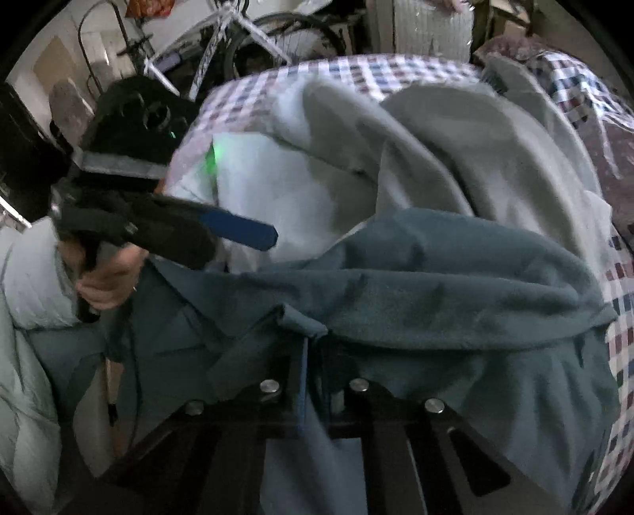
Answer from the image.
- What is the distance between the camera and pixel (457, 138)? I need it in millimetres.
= 132
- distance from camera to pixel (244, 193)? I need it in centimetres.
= 23.7
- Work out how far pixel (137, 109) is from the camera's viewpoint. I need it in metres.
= 0.103
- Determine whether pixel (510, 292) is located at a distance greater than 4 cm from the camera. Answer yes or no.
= yes
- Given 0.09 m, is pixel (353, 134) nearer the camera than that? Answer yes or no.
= no
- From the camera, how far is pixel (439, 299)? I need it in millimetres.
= 112
